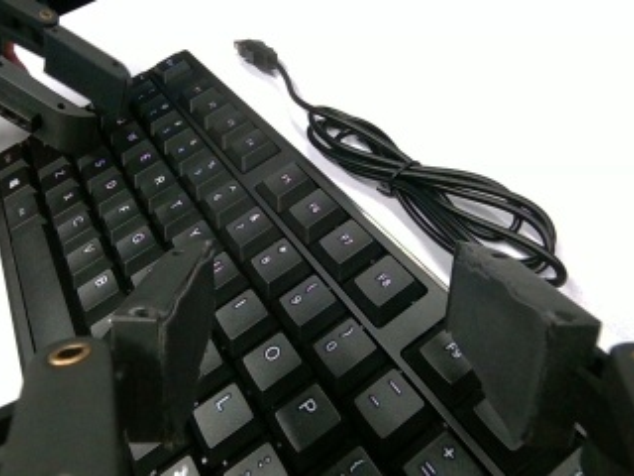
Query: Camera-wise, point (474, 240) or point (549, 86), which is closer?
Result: Point (474, 240)
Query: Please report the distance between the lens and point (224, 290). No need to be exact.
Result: 141 mm
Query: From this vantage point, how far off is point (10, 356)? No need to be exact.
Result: 161 mm
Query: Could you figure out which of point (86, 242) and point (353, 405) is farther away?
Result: Point (86, 242)
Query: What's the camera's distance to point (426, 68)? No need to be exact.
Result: 229 mm
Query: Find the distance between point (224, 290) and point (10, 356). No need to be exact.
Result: 96 mm
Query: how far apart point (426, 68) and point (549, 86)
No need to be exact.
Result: 58 mm
